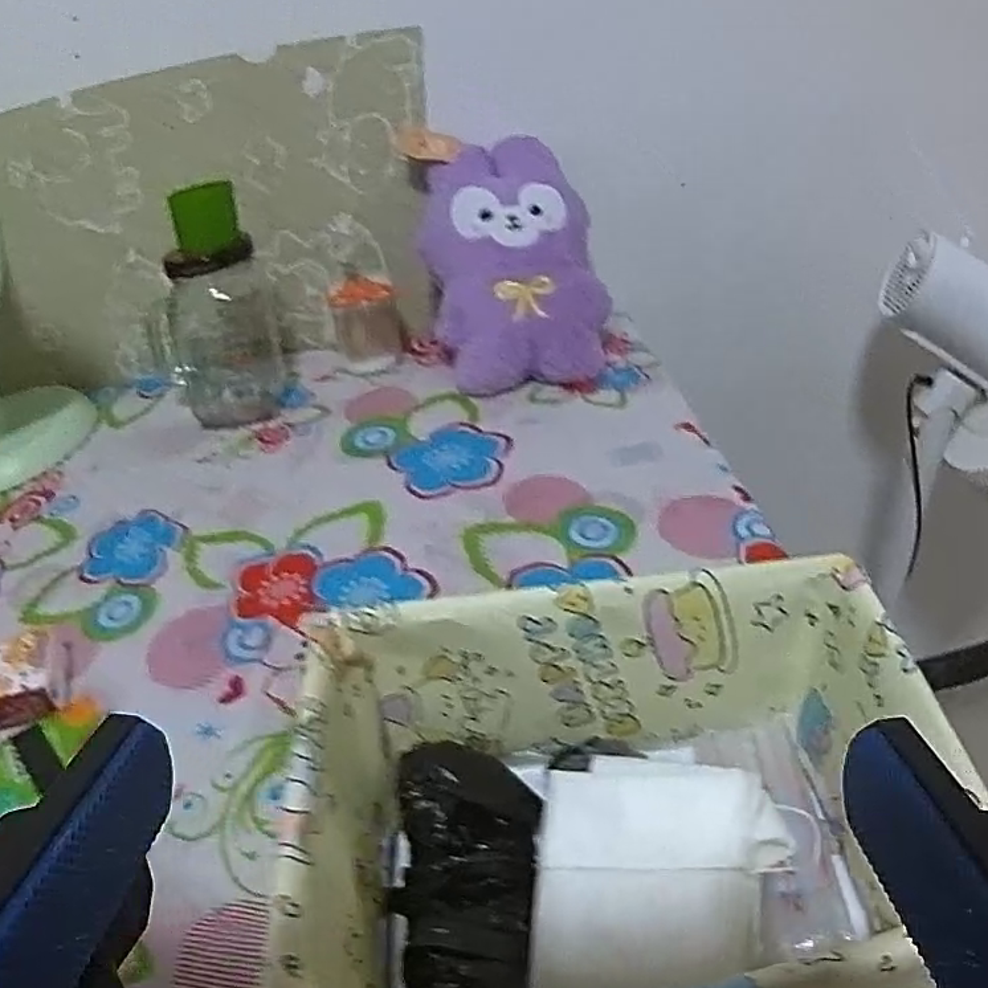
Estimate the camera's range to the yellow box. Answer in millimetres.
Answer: around 287 mm
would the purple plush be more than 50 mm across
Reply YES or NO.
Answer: YES
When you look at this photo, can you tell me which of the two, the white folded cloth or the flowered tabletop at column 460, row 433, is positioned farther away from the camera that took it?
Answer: the flowered tabletop
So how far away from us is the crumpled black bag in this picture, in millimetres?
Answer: around 250 mm
